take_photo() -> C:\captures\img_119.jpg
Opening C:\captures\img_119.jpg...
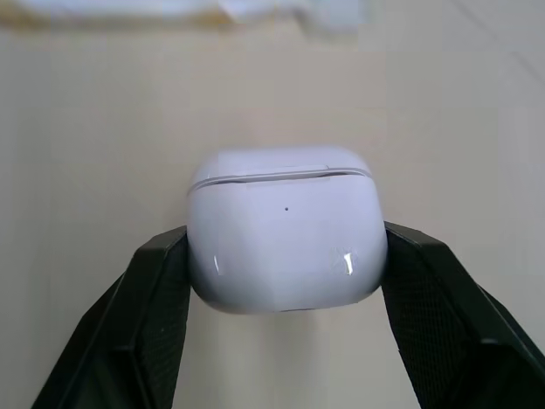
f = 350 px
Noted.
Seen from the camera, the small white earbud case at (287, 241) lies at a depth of 3 inches.
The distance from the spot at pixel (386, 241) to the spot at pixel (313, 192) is 1 inch.
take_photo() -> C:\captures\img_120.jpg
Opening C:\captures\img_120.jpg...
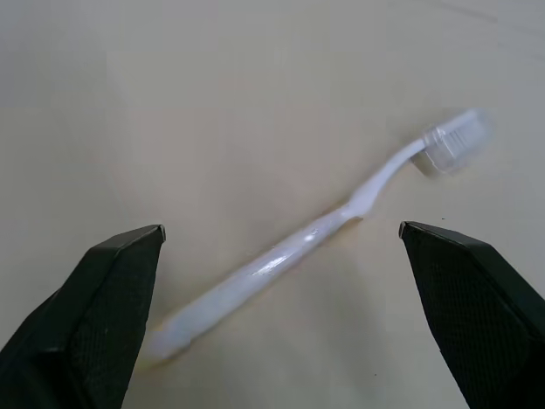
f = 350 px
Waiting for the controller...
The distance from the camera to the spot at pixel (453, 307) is 3 inches.
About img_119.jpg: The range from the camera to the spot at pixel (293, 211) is 3 inches.
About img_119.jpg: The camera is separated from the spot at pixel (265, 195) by 3 inches.
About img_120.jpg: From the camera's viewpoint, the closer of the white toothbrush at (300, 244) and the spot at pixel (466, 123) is the white toothbrush at (300, 244).
